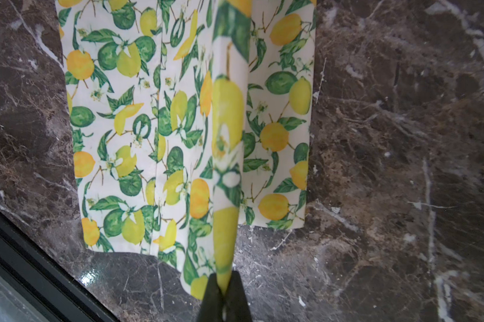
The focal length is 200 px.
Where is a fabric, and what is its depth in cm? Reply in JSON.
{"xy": [150, 63], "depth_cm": 18.4}
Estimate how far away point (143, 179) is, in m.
0.196
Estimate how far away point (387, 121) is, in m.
0.158
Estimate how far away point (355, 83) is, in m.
0.160
